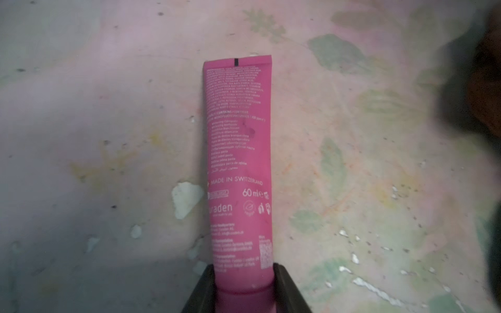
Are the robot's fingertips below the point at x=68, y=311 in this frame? No
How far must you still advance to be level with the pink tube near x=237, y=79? About 56 mm
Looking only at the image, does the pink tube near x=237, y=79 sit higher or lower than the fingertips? Higher
